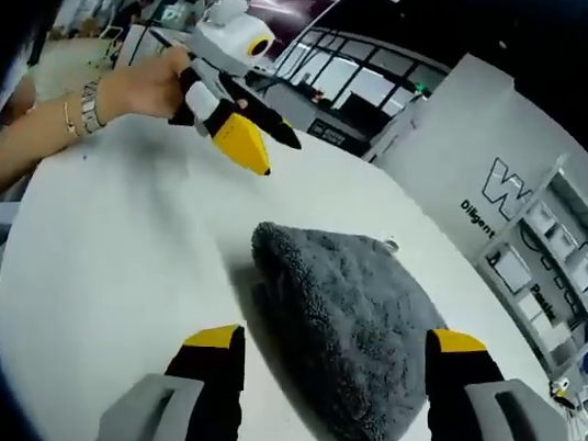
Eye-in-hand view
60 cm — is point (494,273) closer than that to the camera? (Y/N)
N.
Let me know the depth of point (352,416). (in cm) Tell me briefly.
9.9 cm.
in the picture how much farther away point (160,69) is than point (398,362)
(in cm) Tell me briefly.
Point (160,69) is farther by 2.3 cm.
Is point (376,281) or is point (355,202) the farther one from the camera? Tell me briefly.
Point (355,202) is further.
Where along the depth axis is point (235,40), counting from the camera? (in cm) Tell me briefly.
Roughly 14.8 cm.
